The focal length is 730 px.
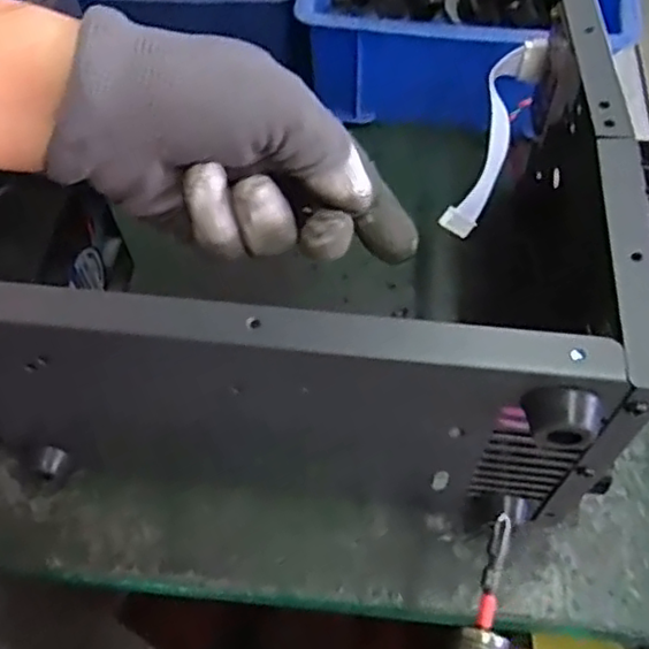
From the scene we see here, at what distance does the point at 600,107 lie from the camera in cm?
29.1

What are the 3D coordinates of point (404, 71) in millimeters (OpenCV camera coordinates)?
(50, -157, 451)

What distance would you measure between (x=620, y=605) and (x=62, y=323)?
27.2 cm

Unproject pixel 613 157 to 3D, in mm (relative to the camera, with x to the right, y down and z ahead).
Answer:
(109, -63, 276)

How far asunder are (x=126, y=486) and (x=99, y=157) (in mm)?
188

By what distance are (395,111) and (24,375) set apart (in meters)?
0.30

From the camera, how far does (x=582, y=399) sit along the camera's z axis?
239 mm

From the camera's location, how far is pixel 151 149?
247 millimetres

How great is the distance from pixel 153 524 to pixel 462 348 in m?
0.20

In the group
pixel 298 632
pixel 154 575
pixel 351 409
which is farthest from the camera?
pixel 298 632

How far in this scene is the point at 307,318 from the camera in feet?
0.80

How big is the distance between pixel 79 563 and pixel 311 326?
0.19 metres

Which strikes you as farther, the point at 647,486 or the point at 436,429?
the point at 647,486

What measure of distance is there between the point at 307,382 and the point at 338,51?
0.868ft

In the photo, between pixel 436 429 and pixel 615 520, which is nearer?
pixel 436 429

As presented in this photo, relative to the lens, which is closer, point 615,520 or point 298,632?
point 615,520

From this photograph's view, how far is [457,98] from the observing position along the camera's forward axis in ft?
1.53

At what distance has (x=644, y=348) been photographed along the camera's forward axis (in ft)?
0.77

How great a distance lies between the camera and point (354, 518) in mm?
361

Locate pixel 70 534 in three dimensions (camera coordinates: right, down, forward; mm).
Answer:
(-124, 102, 358)

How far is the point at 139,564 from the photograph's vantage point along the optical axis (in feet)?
1.15

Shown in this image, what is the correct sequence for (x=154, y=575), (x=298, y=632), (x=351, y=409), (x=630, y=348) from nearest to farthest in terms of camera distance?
(x=630, y=348), (x=351, y=409), (x=154, y=575), (x=298, y=632)

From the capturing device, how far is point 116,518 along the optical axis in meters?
0.36
